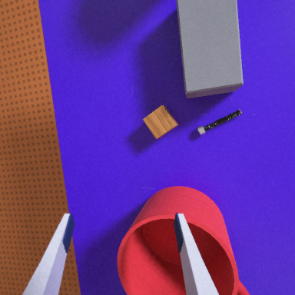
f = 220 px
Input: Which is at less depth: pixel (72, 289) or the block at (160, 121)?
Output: The block at (160, 121)
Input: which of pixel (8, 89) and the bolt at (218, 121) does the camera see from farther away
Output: Pixel (8, 89)
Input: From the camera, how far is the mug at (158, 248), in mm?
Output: About 248 mm
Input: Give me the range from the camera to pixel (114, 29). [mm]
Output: About 236 mm
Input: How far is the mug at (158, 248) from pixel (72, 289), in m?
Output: About 1.28 m
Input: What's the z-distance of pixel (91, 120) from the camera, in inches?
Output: About 10 in
